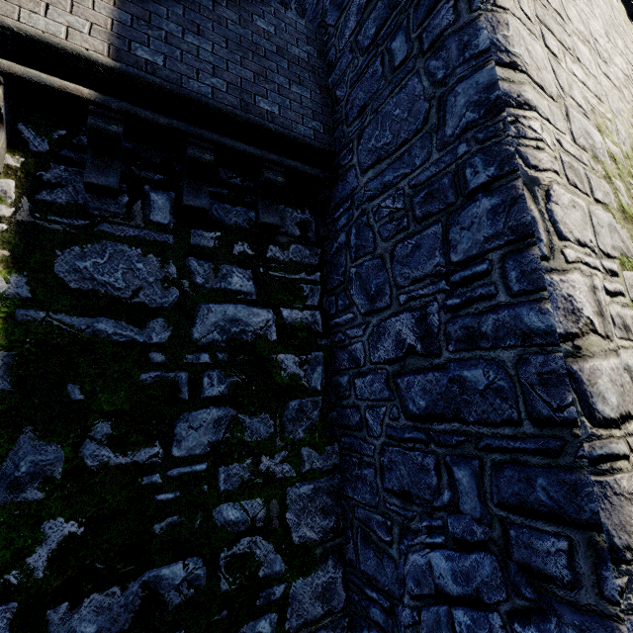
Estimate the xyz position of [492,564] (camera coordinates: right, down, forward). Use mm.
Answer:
(1386, 1956, 2498)

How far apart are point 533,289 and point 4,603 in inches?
196

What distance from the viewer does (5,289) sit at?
9.89 ft

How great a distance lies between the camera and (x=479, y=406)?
108 inches

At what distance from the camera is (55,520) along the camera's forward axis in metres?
2.84

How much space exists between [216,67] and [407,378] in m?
4.69

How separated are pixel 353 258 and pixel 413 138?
158cm

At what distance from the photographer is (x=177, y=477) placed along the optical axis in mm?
3391

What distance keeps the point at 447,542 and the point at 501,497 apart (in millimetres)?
716

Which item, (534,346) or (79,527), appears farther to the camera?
(79,527)

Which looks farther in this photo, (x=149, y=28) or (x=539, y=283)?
(x=149, y=28)

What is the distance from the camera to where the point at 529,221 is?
259cm

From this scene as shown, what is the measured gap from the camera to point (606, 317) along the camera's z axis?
2.63m

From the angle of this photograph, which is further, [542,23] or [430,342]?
[542,23]

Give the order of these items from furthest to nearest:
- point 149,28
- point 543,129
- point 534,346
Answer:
point 149,28 > point 543,129 > point 534,346

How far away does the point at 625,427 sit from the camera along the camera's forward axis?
234cm

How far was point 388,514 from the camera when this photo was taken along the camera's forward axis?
3572mm

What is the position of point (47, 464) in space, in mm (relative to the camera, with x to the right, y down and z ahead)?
(-2457, 1353, 2896)

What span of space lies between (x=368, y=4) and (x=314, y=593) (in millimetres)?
7864

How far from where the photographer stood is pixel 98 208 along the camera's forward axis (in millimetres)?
3578

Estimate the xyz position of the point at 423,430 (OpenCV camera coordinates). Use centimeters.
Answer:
(109, 116, 322)

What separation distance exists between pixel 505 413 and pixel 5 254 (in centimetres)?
478

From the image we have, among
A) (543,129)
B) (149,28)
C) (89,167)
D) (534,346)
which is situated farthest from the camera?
(149,28)
